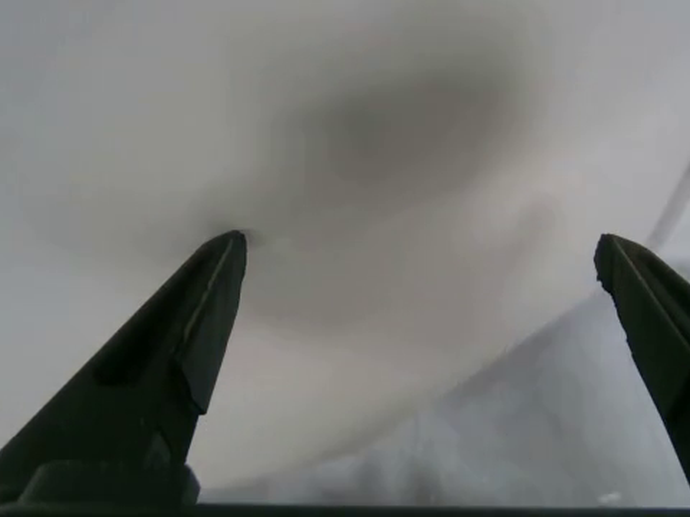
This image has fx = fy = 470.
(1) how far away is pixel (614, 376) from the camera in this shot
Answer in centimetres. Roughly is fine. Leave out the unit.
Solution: 54
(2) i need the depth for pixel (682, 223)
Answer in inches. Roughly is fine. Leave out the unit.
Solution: 13
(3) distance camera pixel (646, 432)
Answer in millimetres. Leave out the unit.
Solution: 510
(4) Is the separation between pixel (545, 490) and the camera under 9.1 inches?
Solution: no
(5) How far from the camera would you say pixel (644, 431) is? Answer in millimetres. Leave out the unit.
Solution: 510
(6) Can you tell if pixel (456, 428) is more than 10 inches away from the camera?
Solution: yes
